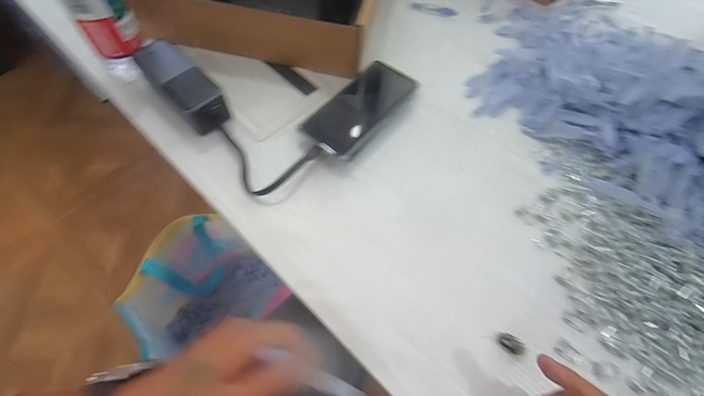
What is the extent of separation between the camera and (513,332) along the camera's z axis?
34.2 centimetres

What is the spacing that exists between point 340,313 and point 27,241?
47.64 inches

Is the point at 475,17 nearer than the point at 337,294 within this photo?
No

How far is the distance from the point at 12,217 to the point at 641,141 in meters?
1.572

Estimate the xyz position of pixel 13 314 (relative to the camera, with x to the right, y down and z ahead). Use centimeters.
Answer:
(-92.9, 31.9, 93.6)

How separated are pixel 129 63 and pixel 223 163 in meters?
0.185

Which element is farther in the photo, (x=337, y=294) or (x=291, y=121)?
(x=291, y=121)

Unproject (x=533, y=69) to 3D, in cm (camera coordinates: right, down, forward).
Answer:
(25.5, -18.0, 47.7)

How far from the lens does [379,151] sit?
1.370 ft

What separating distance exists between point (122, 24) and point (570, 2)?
2.219 feet

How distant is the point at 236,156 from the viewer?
41.8 cm

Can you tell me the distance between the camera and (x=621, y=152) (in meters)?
0.415

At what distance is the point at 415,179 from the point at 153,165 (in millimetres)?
1094

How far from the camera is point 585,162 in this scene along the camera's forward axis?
430 millimetres

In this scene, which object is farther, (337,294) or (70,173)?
(70,173)

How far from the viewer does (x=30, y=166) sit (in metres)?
1.160

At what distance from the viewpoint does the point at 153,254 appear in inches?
30.94

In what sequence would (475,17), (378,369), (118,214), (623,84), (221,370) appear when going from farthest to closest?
(118,214) → (475,17) → (623,84) → (378,369) → (221,370)

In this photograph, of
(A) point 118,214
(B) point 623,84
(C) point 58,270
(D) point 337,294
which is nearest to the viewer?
(D) point 337,294

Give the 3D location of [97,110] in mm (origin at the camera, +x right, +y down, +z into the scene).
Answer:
(-948, -327, 1270)

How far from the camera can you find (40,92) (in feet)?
4.175

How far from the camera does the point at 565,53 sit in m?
0.480

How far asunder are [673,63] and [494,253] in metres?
0.348
